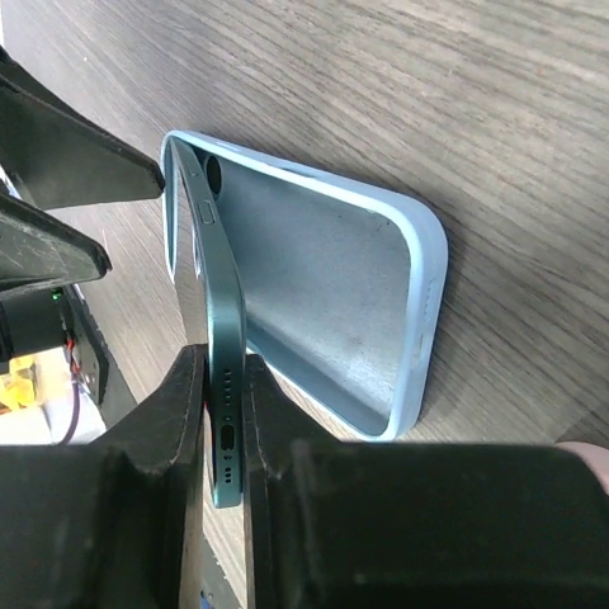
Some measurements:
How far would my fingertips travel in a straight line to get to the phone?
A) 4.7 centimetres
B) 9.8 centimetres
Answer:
A
